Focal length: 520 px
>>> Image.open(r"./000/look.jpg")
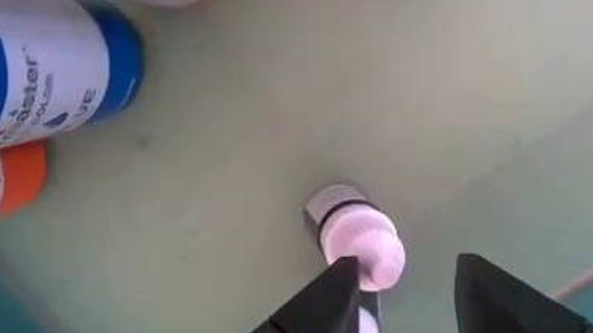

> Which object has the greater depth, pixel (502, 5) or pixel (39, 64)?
For pixel (502, 5) versus pixel (39, 64), the deeper object is pixel (502, 5).
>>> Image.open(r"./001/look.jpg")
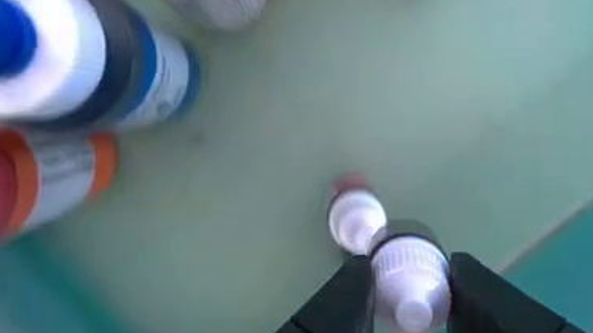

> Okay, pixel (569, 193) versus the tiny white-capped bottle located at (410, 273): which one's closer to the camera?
In the comparison between pixel (569, 193) and the tiny white-capped bottle located at (410, 273), the closer to the camera is the tiny white-capped bottle located at (410, 273).
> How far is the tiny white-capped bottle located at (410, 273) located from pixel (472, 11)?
The vector from the tiny white-capped bottle located at (410, 273) to pixel (472, 11) has a length of 12.7 cm.
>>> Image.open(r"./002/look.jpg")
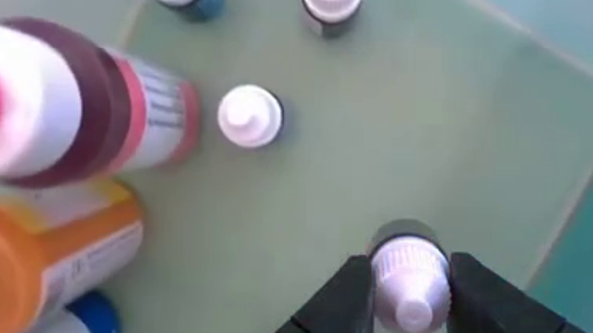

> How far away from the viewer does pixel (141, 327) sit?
In this image, the depth of pixel (141, 327) is roughly 18.8 cm.
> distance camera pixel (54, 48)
In this image, the depth of pixel (54, 48) is roughly 9.9 cm.
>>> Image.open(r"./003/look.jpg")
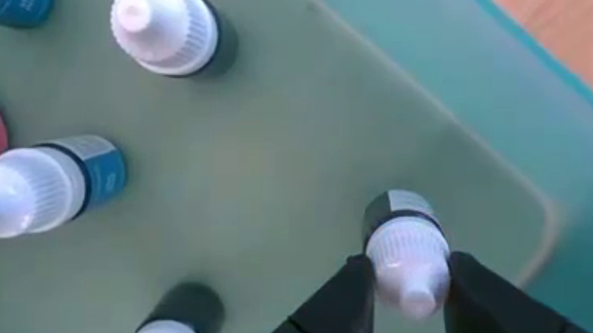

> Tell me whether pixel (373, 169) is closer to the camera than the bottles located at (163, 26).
No
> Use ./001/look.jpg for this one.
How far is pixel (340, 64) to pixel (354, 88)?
The straight-line distance between pixel (340, 64) and pixel (354, 88) is 1.0 cm.
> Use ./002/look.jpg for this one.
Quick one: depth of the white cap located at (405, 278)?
The camera sees the white cap located at (405, 278) at a depth of 8.8 cm.
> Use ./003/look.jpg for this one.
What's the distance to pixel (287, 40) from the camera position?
The depth of pixel (287, 40) is 13.5 cm.
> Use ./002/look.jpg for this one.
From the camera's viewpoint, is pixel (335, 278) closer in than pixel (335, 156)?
Yes
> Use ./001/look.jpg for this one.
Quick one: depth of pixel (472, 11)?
The z-distance from the camera to pixel (472, 11) is 18.2 cm.
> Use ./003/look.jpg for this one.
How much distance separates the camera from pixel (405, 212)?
Pixel (405, 212) lies at roughly 11.4 cm from the camera.
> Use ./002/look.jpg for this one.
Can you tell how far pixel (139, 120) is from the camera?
The camera is separated from pixel (139, 120) by 12.3 cm.
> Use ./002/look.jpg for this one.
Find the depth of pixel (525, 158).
Looking through the camera, pixel (525, 158) is about 17.9 cm away.
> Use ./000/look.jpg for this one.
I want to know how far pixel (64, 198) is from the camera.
The camera is separated from pixel (64, 198) by 15.8 cm.
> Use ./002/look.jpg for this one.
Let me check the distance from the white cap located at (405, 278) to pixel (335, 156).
The vector from the white cap located at (405, 278) to pixel (335, 156) has a length of 9.7 cm.
